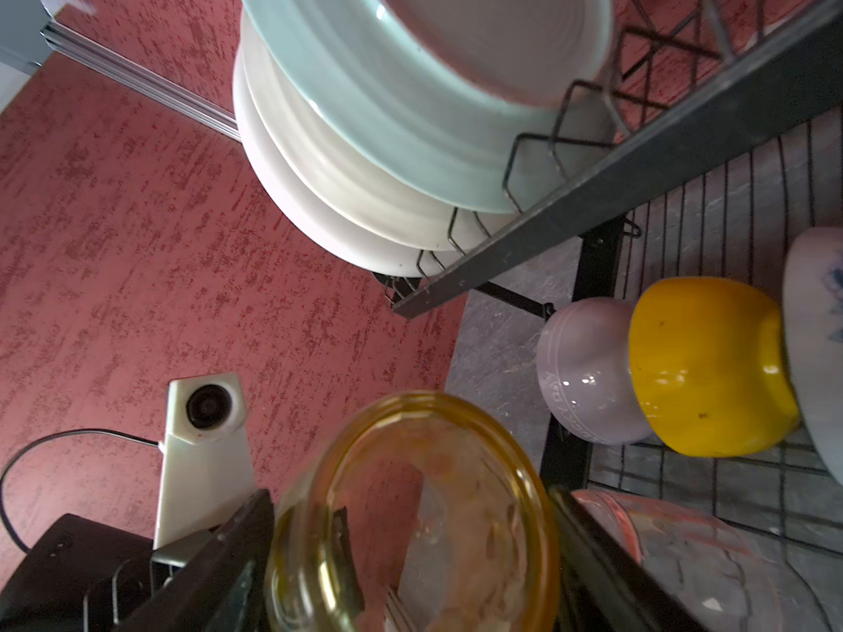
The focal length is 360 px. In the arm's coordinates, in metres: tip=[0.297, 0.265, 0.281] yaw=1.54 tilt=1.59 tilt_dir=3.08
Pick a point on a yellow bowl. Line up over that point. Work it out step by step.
Yellow bowl: pixel (717, 402)
Spot straight below the gripper: (400, 510)
Gap right in the picture ~ 0.038 m
Gap up in the picture ~ 0.086 m
Picture right, in the arm's axes = (cos(yaw), sin(yaw)) = (cos(1.54), sin(1.54)) = (0.031, 1.000)
Picture up, in the arm's axes = (-sin(yaw), cos(yaw)) = (-1.000, 0.031)
Move = gap right * picture right + gap up * picture up = 0.038 * (0.031, 1.000) + 0.086 * (-1.000, 0.031) = (-0.085, 0.041) m
New position = tip + move = (0.297, 0.265) + (-0.085, 0.041) = (0.212, 0.306) m
Distance to move = sqrt((-0.085)**2 + 0.041**2) = 0.094 m
Lined up to begin with (within 0.02 m)? 0.094 >= 0.02, so no
